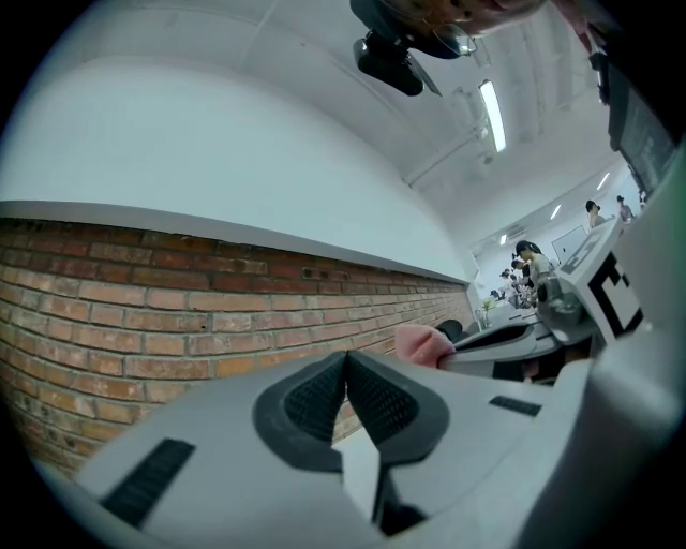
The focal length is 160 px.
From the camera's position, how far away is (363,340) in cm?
65.1

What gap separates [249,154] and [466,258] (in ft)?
11.583

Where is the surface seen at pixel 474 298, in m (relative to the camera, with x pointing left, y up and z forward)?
(-2.251, -0.450, 2.326)

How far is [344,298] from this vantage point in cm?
67.7

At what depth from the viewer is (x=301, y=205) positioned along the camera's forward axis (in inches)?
20.57

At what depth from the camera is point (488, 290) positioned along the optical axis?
2848 millimetres

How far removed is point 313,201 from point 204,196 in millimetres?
365

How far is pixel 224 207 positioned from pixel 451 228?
360.4 cm

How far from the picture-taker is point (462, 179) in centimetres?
230.8

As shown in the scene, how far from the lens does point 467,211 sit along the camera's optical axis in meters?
2.602

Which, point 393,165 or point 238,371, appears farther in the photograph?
point 393,165

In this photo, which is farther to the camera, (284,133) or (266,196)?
(284,133)

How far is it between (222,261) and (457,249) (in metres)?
3.495

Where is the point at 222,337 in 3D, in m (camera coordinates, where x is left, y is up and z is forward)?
(0.325, -0.172, 0.351)

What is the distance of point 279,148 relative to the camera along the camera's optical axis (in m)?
0.566

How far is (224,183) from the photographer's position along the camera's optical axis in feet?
1.174
